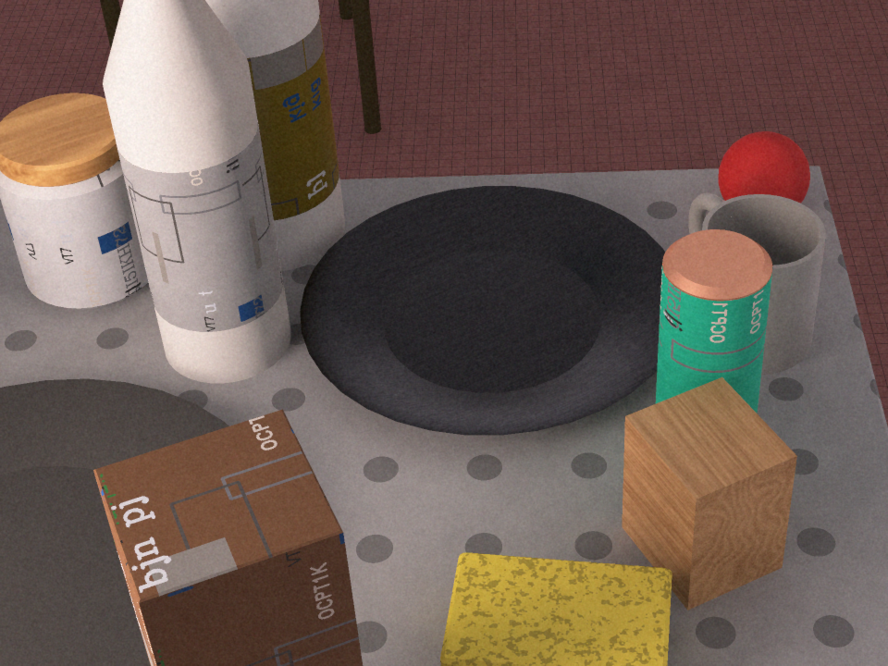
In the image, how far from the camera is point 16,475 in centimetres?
85.9

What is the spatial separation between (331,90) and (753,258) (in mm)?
2018

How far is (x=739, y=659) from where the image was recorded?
747 millimetres

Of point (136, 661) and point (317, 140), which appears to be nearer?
point (136, 661)

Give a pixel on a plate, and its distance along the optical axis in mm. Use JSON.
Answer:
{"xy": [487, 310], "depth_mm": 942}

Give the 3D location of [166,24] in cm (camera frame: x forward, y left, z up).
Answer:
(77.6, 13.7, 15.2)

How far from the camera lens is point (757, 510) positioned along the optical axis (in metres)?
0.746

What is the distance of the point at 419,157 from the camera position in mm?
2545

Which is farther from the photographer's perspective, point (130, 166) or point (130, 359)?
point (130, 359)

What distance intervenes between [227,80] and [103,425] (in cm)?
21.1

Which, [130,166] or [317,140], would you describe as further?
[317,140]

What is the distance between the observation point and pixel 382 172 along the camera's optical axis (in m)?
2.520

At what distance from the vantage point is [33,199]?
0.908 m

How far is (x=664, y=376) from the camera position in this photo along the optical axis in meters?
0.799

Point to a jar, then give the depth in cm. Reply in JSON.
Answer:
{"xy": [69, 203], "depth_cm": 91.0}

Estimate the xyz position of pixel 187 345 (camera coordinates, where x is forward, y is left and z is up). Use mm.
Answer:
(897, 147, -7)

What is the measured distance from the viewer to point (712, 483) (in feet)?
2.376

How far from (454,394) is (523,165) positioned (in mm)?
1661

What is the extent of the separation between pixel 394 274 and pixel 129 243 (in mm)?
162
